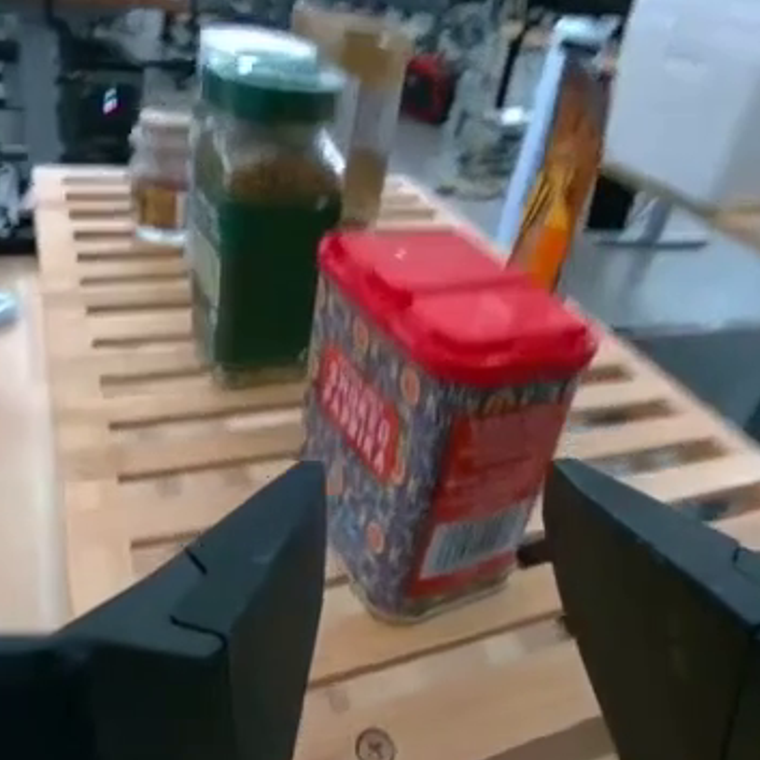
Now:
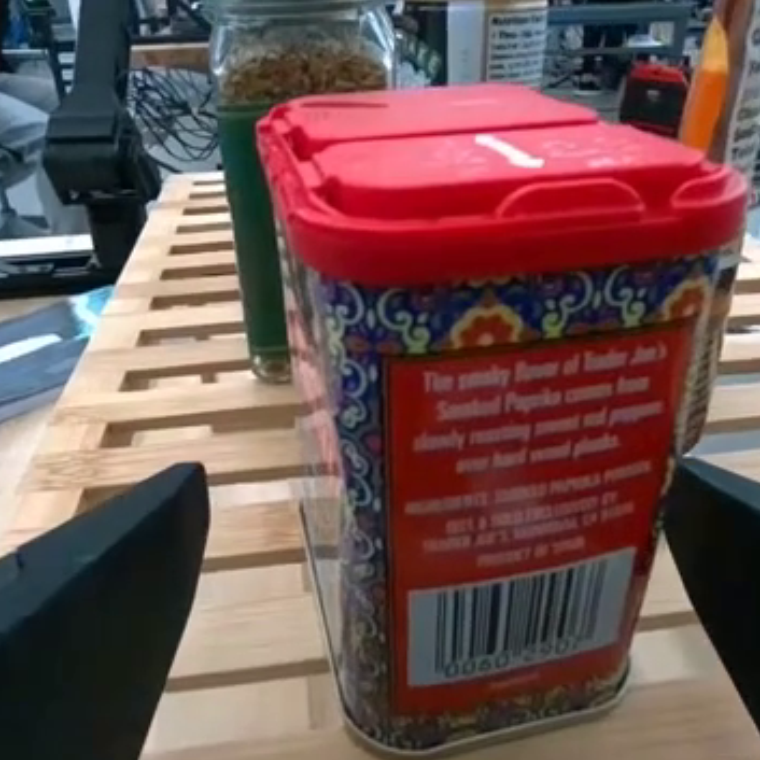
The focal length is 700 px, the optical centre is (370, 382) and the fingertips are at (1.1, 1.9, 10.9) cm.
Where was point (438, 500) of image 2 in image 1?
[462, 480]
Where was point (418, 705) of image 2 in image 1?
[421, 590]
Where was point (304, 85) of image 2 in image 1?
[289, 187]
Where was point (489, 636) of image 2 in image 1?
[463, 548]
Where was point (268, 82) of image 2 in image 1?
[261, 182]
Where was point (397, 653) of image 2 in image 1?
[418, 561]
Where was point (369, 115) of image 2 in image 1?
[405, 262]
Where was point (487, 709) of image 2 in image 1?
[451, 589]
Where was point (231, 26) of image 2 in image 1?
[231, 128]
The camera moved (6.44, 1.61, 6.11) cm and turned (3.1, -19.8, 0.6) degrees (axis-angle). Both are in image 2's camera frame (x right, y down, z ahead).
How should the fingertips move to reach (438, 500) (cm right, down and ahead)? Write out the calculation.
Same point in image 1: (462, 480)
Lens distortion: small
With the camera's turn undone = (462, 480) rotated by (-3.1, 19.8, -0.6) degrees = (735, 531)
Disparity in x = 735 - 438 = 297 px
Pixels from centre = 735 - 370 = 365 px
Depth = (focal length * move right - pixels from centre * move ahead) / disparity = (700 * 6.44 - 365 * 6.11) / 297 = (4508 - 2230.15) / 297 = 2277.85 / 297 = 7.7 cm
Right of the camera = (x - centre x) * depth / focal length = (438 - 370) * 7.7 / 700 = 0.7 cm
Down from the camera = (y - centre y) * depth / focal length = (500 - 382) * 7.7 / 700 = 1.3 cm
From the fingertips = (right, down, depth) - fingertips = (0.7, 1.3, 7.7) - (1.1, 1.9, 10.9) = (-0.4, -0.6, -3.2) cm
Between the fingers? maybe
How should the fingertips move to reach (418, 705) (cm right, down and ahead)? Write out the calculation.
Same point in image 1: (421, 590)
Lens distortion: small
With the camera's turn undone = (421, 590) rotated by (-3.1, 19.8, -0.6) degrees = (688, 652)
Disparity in x = 688 - 418 = 270 px
Pixels from centre = 688 - 370 = 318 px
Depth = (focal length * move right - pixels from centre * move ahead) / disparity = (700 * 6.44 - 318 * 6.11) / 270 = (4508 - 1942.98) / 270 = 2565.02 / 270 = 9.5 cm
Right of the camera = (x - centre x) * depth / focal length = (418 - 370) * 9.5 / 700 = 0.7 cm
Down from the camera = (y - centre y) * depth / focal length = (705 - 382) * 9.5 / 700 = 4.4 cm
From the fingertips = (right, down, depth) - fingertips = (0.7, 4.4, 9.5) - (1.1, 1.9, 10.9) = (-0.4, 2.5, -1.4) cm
Between the fingers? no
